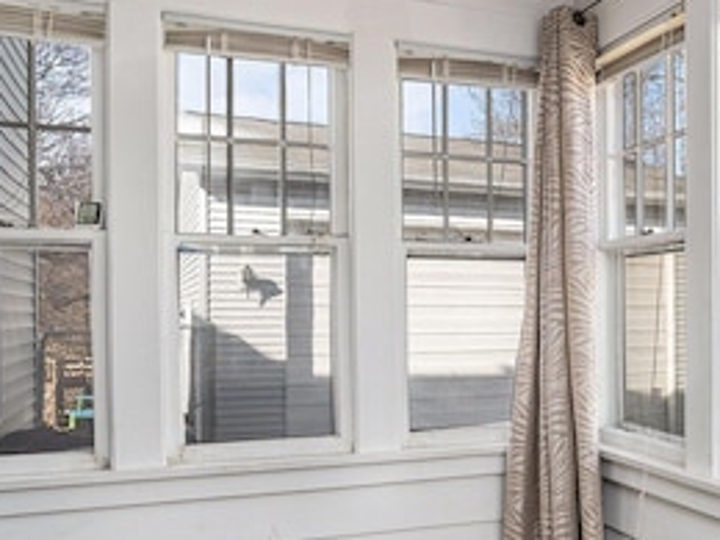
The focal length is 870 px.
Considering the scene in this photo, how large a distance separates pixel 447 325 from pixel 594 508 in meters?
0.92

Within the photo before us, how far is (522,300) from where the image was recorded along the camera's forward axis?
3555 millimetres

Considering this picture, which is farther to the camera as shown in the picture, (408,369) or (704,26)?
(408,369)

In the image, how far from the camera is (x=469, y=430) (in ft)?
11.5

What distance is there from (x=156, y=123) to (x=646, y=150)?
172 cm

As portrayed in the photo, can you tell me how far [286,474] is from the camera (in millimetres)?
3250

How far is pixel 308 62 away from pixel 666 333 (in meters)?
1.65

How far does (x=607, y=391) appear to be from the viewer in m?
3.35

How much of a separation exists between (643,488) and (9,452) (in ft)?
7.05

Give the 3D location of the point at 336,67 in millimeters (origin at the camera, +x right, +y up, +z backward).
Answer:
(-65, 758, -3398)

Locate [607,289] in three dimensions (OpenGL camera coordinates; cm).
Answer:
(98, -8, -332)

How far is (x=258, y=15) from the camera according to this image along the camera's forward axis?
3.31m

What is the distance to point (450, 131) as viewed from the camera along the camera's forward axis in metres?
3.49

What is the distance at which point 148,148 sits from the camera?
3.22 m

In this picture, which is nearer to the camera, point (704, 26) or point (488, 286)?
point (704, 26)

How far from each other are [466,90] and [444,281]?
772 mm

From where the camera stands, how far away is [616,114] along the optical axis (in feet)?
10.8

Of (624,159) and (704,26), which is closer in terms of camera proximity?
(704,26)

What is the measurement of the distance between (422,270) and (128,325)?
1.06 metres

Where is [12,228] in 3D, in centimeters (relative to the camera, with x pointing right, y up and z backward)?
(-110, 13, -322)

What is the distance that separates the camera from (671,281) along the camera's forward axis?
2960 mm
